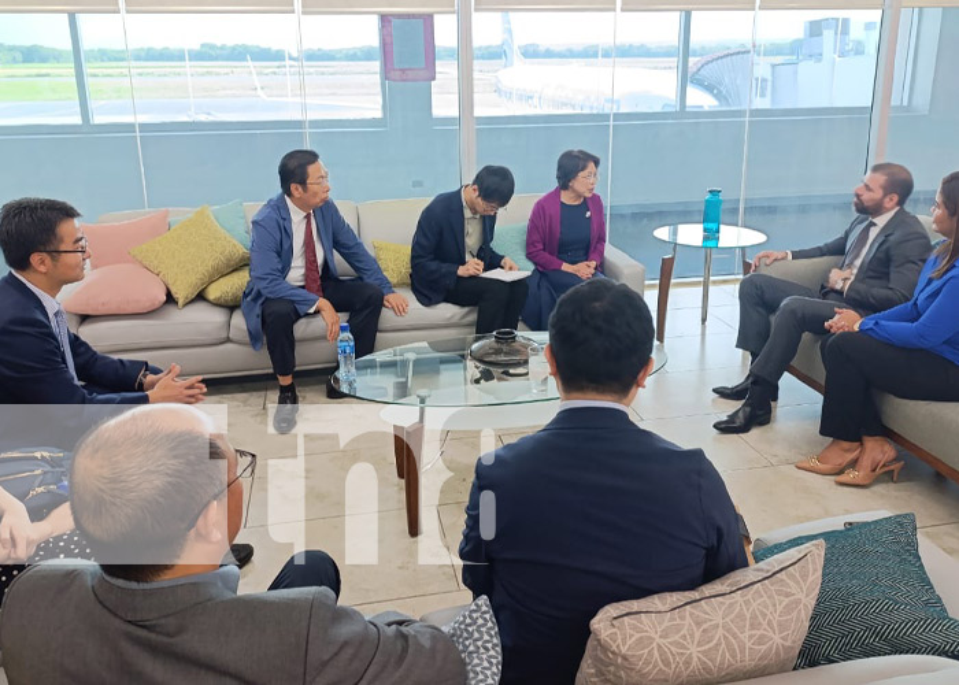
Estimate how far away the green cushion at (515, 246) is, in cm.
486.7
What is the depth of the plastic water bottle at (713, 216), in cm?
518.8
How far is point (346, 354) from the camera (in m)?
4.098
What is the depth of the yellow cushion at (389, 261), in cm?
470.3
